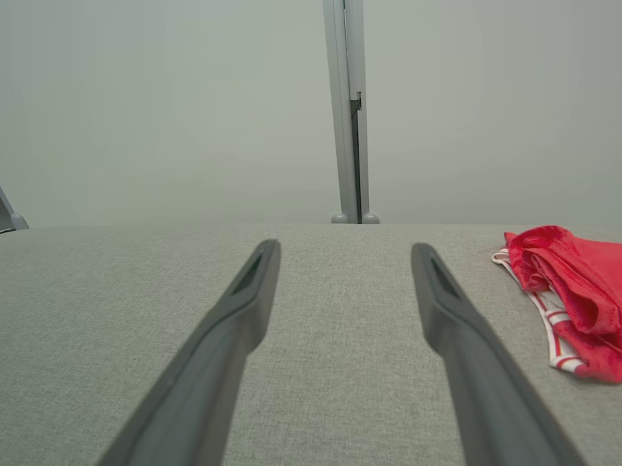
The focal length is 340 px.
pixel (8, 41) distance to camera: 76.8 centimeters
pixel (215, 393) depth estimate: 6.5 centimeters
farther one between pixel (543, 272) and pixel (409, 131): pixel (409, 131)
